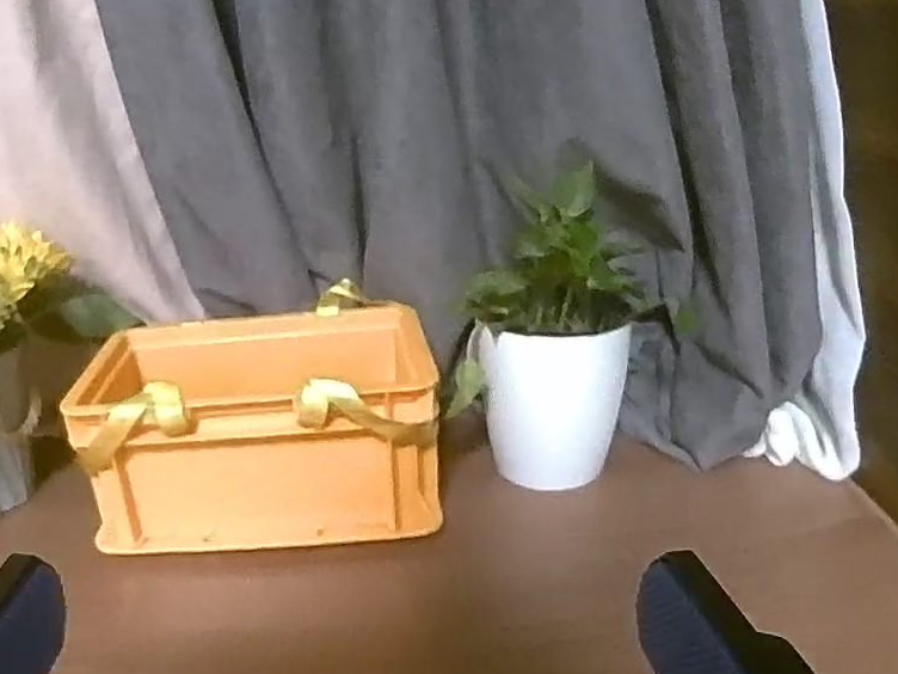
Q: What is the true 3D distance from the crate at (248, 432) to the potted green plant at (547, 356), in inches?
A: 9.5 in.
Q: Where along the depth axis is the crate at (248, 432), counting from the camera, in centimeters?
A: 54.4 cm.
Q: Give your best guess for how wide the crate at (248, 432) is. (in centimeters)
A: 27.8 cm.
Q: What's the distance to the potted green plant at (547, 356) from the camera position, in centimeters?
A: 57.6 cm.
